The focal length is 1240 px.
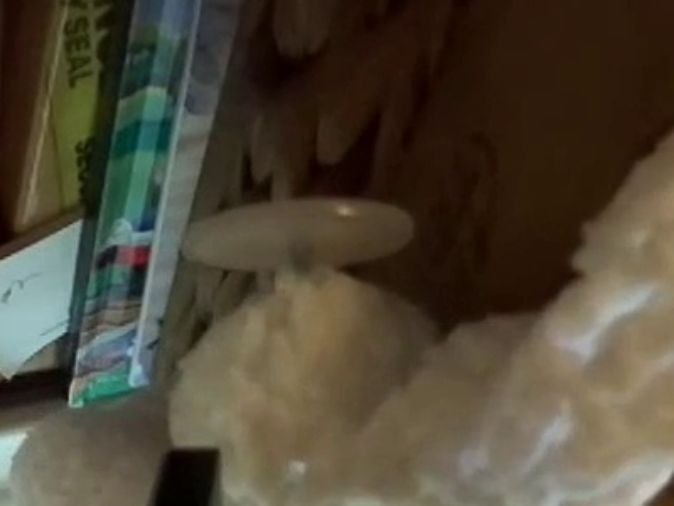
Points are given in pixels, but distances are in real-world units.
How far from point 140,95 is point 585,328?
0.609 ft

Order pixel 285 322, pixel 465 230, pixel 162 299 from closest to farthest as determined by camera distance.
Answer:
pixel 285 322 < pixel 465 230 < pixel 162 299

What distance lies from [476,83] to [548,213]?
27 mm

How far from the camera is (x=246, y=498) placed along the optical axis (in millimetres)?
174

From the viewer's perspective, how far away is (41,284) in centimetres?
36.1

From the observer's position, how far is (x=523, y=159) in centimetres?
19.1

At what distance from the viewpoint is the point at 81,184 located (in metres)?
0.337

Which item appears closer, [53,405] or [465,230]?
[465,230]

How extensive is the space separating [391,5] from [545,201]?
0.054 meters

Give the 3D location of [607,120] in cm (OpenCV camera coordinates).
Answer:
(3.7, -1.8, 17.2)

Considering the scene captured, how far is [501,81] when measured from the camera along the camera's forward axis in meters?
0.194

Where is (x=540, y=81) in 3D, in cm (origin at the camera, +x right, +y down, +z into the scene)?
(3.0, -2.5, 18.5)

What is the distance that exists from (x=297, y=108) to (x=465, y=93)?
6.9 centimetres

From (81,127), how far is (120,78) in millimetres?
24

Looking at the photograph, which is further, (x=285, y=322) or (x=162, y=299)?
(x=162, y=299)

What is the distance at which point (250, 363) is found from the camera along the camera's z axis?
7.05 inches

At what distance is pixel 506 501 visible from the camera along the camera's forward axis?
15.2cm

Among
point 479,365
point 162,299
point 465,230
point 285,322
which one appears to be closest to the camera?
point 479,365

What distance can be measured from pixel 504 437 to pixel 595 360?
1.5 cm

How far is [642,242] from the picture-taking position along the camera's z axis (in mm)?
144

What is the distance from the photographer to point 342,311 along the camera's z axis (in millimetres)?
181

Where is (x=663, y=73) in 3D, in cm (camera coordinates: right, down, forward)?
(4.2, -2.3, 16.0)

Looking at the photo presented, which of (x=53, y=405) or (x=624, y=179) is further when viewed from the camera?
(x=53, y=405)
